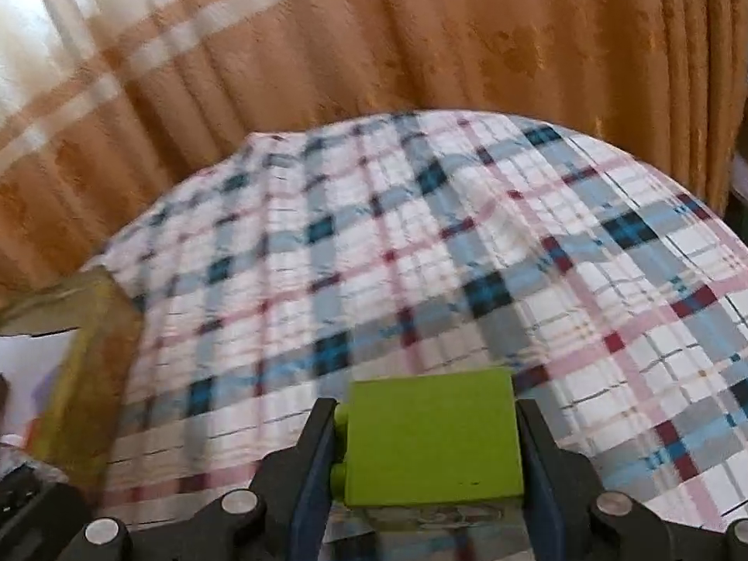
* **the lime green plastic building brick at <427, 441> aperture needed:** 1.4 inches
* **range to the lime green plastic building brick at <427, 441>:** 3.8 inches
